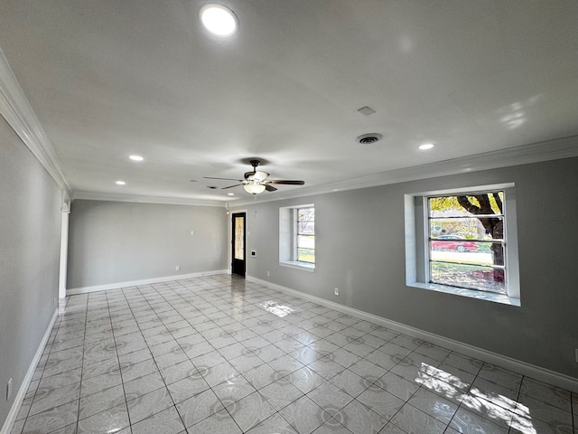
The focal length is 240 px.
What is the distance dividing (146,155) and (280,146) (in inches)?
66.0

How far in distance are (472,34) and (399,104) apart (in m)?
0.61

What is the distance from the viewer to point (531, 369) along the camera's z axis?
2541mm

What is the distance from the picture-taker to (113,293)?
224 inches

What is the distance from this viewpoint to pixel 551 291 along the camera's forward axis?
246 centimetres

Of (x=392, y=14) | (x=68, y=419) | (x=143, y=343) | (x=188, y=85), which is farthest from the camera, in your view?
(x=143, y=343)

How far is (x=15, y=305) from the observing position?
6.61 feet

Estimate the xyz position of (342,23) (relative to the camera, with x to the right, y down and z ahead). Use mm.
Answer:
(234, -839, 1037)

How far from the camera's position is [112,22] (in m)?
1.02

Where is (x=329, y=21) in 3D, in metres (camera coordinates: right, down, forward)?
(0.17, -0.84, 1.02)

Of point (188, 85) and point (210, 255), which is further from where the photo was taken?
point (210, 255)

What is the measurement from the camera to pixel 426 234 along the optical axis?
369 cm

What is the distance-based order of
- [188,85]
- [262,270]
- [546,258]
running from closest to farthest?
[188,85]
[546,258]
[262,270]

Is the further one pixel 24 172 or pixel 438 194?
pixel 438 194

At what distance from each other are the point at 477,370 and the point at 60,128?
16.0ft

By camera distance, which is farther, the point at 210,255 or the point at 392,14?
the point at 210,255

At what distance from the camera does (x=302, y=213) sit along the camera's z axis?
19.5 ft

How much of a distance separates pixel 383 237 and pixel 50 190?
16.1 feet

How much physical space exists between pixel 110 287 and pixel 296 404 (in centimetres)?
602

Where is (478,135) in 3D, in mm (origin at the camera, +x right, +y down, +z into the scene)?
(1793, -774, 2258)

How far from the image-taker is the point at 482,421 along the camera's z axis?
1.95m

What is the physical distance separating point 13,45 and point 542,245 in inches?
173

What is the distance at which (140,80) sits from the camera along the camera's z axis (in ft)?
4.69
